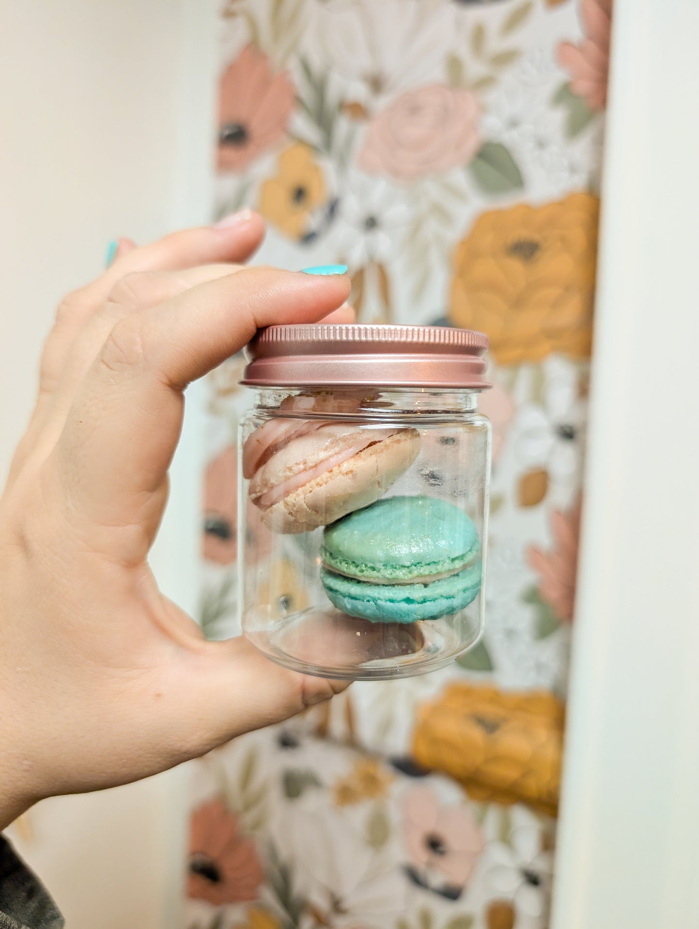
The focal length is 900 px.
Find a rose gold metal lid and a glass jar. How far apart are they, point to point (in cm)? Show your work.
Rose gold metal lid: pixel (366, 357), depth ≈ 22.6 cm
Glass jar: pixel (363, 497), depth ≈ 23.6 cm
Difference in the image plane ≈ 3.6 cm
Depth difference = 23.6 − 22.6 = 1.0 cm
Total distance = √(difference in the image plane² + depth difference²) = √(3.6² + 1.0²) = 3.7 cm
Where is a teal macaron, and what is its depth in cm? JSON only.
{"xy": [402, 561], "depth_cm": 23.2}
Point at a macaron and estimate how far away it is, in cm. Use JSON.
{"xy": [323, 470], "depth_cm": 23.3}
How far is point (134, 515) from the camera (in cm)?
25.1
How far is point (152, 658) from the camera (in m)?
0.261
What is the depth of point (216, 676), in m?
0.264
